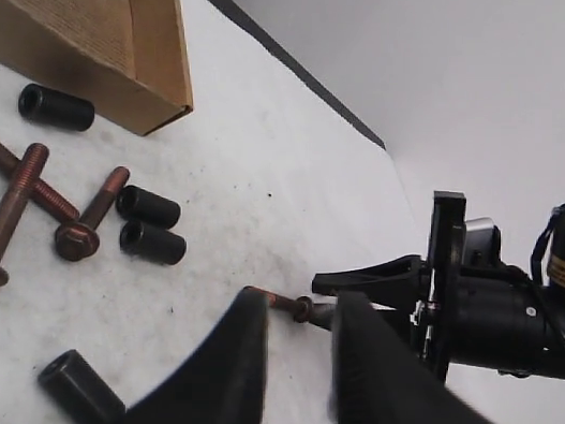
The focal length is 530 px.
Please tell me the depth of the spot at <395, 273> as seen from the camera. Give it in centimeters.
35.7 cm

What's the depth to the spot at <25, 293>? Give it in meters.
0.231 m

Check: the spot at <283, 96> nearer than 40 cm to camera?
no

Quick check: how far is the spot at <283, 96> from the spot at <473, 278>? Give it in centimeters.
34.5 cm

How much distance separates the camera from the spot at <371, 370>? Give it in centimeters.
8.4 cm

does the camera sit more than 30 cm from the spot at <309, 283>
yes

